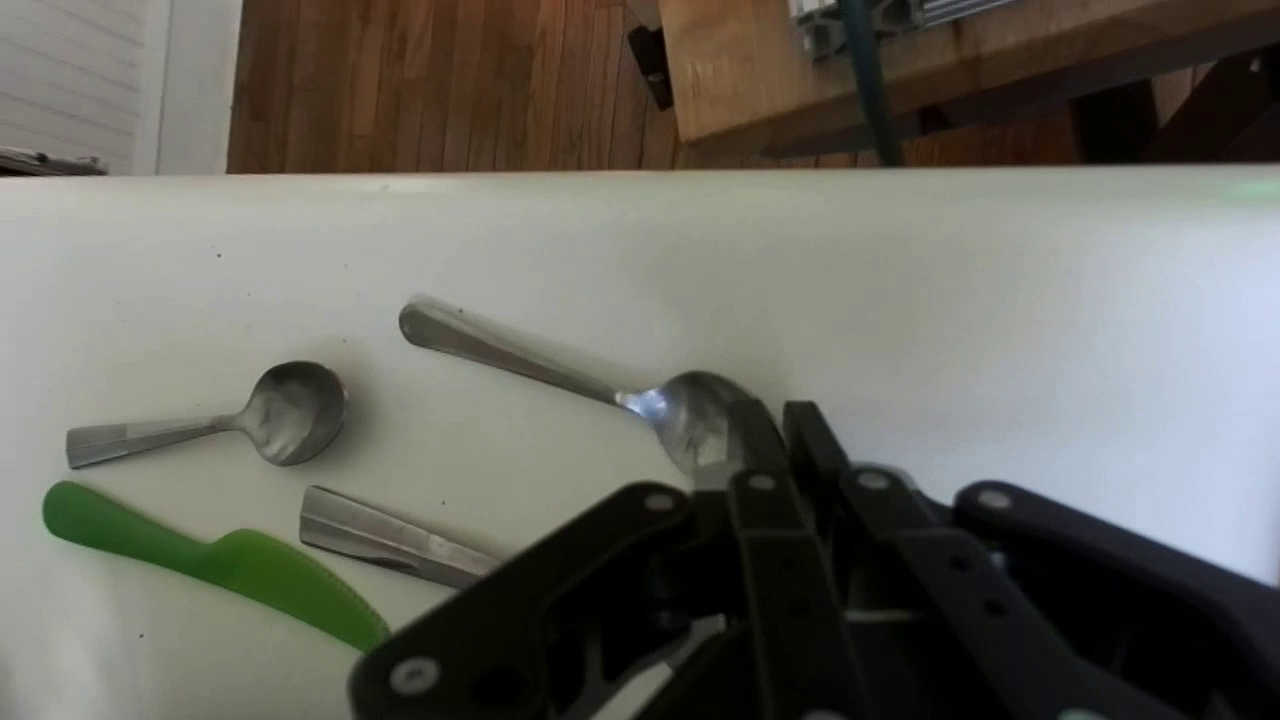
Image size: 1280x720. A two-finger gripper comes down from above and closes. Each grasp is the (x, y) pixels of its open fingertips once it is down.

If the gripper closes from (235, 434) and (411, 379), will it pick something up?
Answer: No

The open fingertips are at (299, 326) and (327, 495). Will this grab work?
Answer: Yes

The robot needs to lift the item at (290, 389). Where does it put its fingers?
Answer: [[287, 333], [320, 494]]

